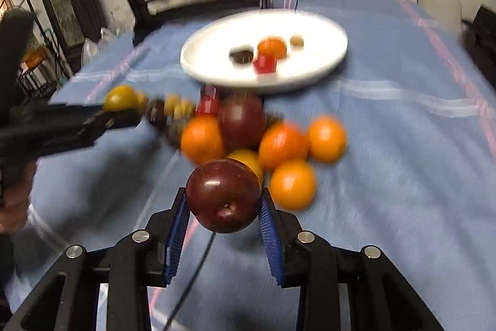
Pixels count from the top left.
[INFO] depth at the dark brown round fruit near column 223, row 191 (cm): 10.0
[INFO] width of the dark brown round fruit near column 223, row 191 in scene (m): 0.036
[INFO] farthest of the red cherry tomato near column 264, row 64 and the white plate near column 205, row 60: white plate
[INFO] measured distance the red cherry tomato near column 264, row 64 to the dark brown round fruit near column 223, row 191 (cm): 21.7
